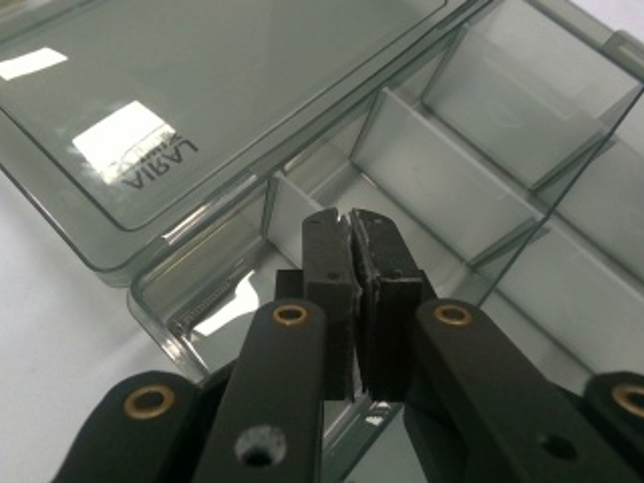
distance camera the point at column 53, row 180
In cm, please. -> 15.0 centimeters
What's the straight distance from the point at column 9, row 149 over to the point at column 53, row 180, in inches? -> 0.8 inches
